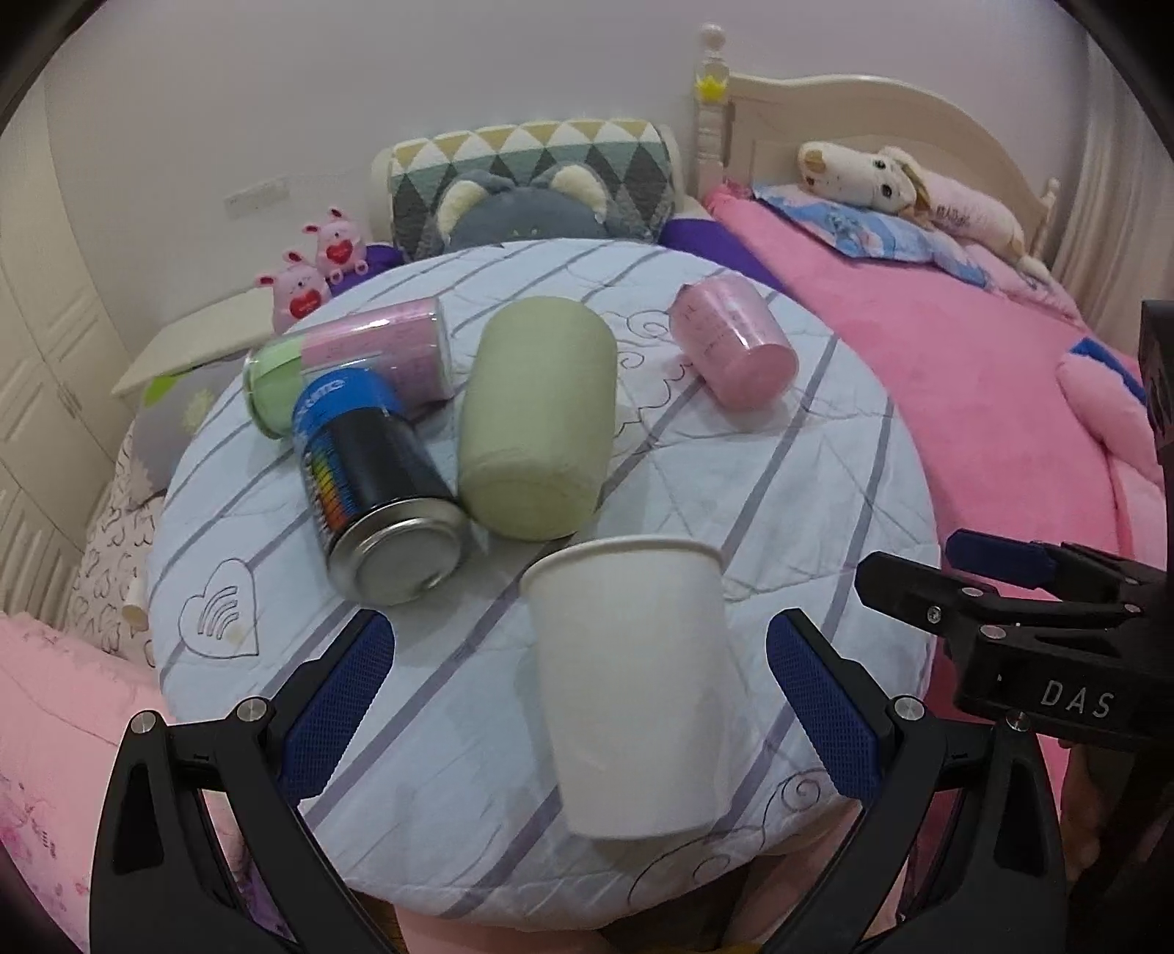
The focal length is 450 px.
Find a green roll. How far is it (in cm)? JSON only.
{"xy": [540, 398], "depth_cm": 18.2}
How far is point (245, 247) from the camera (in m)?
0.983
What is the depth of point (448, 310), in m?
0.352
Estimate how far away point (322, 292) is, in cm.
60.0
